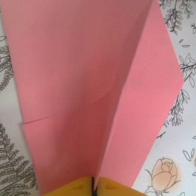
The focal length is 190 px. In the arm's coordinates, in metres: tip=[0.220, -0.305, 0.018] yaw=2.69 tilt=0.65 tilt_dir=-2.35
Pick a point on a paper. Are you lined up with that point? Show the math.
Paper: at (79, 73)
Spot straight below the gripper: (92, 184)
Gap right in the image ~ -0.006 m
Gap up in the image ~ 0.059 m
Image right, in the arm's axes = (cos(yaw), sin(yaw)) = (cos(2.69), sin(2.69)) = (-0.900, 0.436)
Image up, in the arm's axes = (-sin(yaw), cos(yaw)) = (-0.436, -0.900)
Move = gap right * image right + gap up * image up = -0.006 * (-0.900, 0.436) + 0.059 * (-0.436, -0.900) = (-0.020, -0.056) m
Goal = tip + move = (0.220, -0.305) + (-0.020, -0.056) = (0.200, -0.361) m
Length of the move = sqrt((-0.020)**2 + (-0.056)**2) = 0.059 m
Lined up (within 0.02 m)? 0.059 >= 0.02, so no
